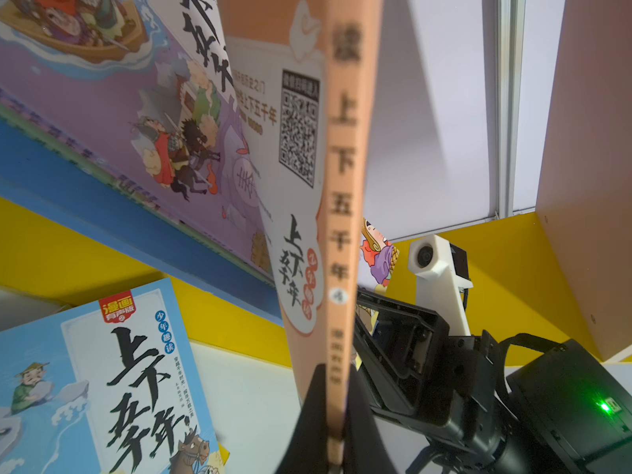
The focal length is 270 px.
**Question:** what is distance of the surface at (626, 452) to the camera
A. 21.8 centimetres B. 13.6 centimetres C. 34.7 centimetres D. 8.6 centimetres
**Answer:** B. 13.6 centimetres

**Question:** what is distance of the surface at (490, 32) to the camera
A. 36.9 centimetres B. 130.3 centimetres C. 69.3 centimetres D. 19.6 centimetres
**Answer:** A. 36.9 centimetres

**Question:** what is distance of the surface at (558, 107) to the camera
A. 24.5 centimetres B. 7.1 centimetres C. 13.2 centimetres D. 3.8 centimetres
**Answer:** A. 24.5 centimetres

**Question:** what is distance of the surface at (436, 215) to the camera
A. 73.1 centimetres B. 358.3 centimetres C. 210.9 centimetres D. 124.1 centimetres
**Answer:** A. 73.1 centimetres

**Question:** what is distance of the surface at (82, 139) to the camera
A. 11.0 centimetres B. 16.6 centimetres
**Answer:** A. 11.0 centimetres

